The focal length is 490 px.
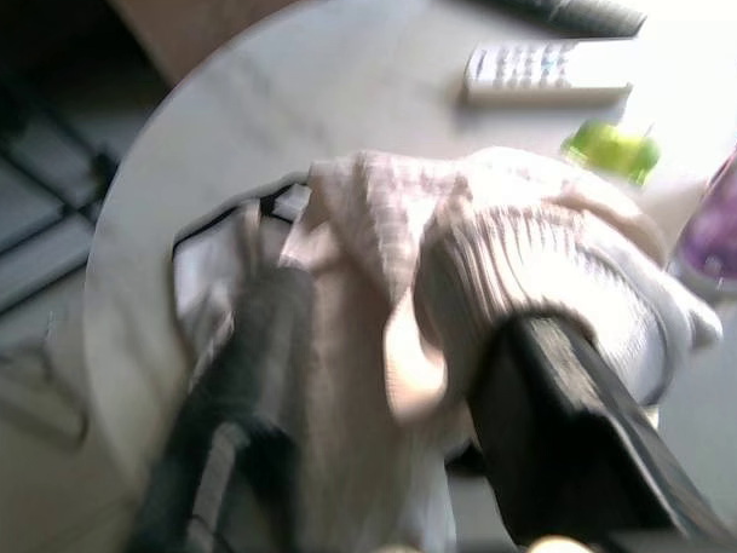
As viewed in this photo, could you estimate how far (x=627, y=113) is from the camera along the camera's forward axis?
0.949ft

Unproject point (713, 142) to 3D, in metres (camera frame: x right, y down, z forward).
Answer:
(0.188, -0.073, 0.264)

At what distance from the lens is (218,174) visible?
0.36 m

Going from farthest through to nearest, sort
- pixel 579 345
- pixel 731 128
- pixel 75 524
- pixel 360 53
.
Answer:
pixel 75 524
pixel 360 53
pixel 731 128
pixel 579 345

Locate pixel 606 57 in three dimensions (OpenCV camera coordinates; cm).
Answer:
(15.2, -14.0, 30.7)

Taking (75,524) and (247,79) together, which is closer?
(247,79)

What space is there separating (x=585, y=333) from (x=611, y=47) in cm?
31.2

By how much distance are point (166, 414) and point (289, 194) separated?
15.8 centimetres

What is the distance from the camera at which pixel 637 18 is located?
304mm

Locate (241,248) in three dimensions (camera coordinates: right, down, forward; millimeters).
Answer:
(-81, -18, 312)

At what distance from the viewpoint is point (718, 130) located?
0.871ft

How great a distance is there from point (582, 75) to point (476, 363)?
0.986 feet

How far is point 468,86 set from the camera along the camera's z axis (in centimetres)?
32.9

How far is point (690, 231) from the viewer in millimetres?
250

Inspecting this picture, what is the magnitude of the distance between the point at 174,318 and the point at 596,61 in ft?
1.07

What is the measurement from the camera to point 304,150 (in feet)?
1.13

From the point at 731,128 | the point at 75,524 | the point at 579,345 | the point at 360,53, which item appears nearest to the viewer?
the point at 579,345

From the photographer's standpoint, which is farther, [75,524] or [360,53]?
[75,524]

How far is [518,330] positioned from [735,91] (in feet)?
0.98

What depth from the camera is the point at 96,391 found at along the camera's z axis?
0.33 m

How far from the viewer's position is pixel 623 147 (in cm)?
28.2

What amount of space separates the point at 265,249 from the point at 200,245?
0.07m

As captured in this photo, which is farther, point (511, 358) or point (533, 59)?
point (533, 59)
